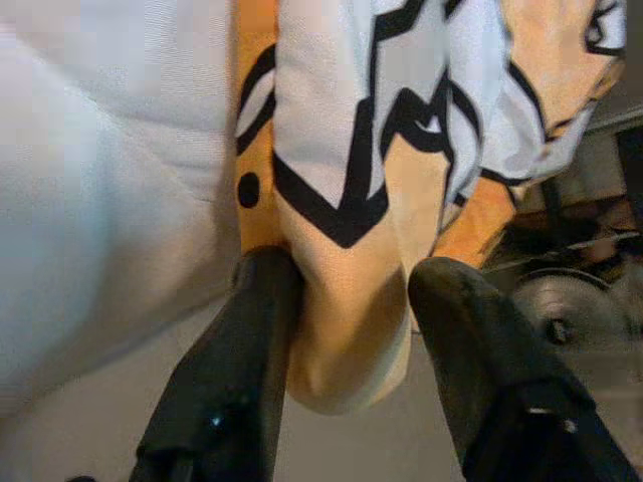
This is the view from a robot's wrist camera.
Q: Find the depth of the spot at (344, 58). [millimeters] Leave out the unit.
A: 82
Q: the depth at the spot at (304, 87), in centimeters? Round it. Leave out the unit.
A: 8
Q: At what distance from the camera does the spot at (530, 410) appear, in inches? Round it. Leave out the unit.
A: 2
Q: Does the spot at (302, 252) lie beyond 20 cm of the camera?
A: No
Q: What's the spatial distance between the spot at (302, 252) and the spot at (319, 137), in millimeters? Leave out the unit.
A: 25
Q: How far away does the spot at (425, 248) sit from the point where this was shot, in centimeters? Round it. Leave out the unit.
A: 13
